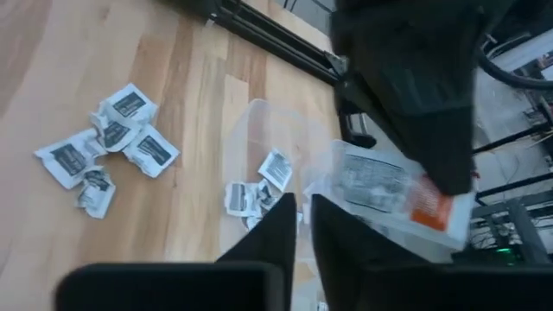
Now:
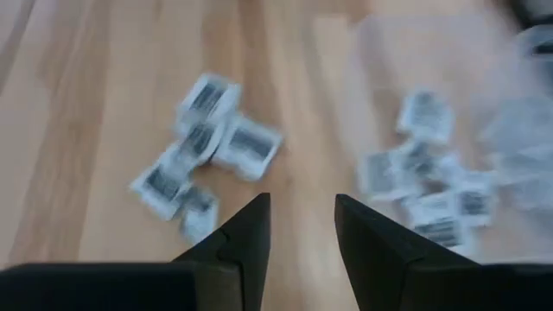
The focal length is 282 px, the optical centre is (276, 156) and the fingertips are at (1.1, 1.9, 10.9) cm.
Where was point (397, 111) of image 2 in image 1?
[260, 161]
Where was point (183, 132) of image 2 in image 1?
[101, 124]
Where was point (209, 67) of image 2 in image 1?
[136, 81]
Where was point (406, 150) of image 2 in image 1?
[260, 187]
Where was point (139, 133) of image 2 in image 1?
[56, 111]
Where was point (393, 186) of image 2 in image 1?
[244, 207]
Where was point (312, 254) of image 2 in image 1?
[177, 240]
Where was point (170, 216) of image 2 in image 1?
[71, 186]
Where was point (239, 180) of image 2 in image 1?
[137, 175]
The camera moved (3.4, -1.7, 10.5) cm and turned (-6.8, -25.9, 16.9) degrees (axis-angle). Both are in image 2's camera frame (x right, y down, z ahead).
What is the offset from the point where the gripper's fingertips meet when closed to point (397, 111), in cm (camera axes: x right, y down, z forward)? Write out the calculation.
Same point in image 1: (260, 161)
Lens distortion: small
Without the rotation = (260, 161) rotated by (6.8, 25.9, -16.9) degrees = (389, 111)
Parallax in x = 389 - 397 = -8 px, too small to triangulate
Depth by eye ≈ 29.1 cm
Right of the camera = (x - centre x) * depth / focal length = (397 - 276) * 29.1 / 282 = 12.5 cm
Down from the camera = (y - centre y) * depth / focal length = (111 - 156) * 29.1 / 282 = -4.6 cm
Offset = (right, down, depth) - fingertips = (12.5, -4.6, 29.1) - (1.1, 1.9, 10.9) = (11.4, -6.5, 18.2) cm
Between the fingers? no
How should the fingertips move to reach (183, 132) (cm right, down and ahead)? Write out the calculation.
Same point in image 1: (101, 124)
Lens distortion: small
Without the rotation = (101, 124) rotated by (6.8, 25.9, -16.9) degrees = (239, 125)
Parallax in x = 239 - 183 = 56 px
Pixels from centre = 239 - 276 = -37 px
Depth = (focal length * move right - pixels from centre * move ahead) / parallax = (282 * 3.4 - (-37) * 10.5) / 56 = (958.8 - (-388.5)) / 56 = 1347.3 / 56 = 24.1 cm
Right of the camera = (x - centre x) * depth / focal length = (183 - 276) * 24.1 / 282 = -7.9 cm
Down from the camera = (y - centre y) * depth / focal length = (132 - 156) * 24.1 / 282 = -2.1 cm
Offset = (right, down, depth) - fingertips = (-7.9, -2.1, 24.1) - (1.1, 1.9, 10.9) = (-9.0, -4.0, 13.2) cm
Between the fingers? no
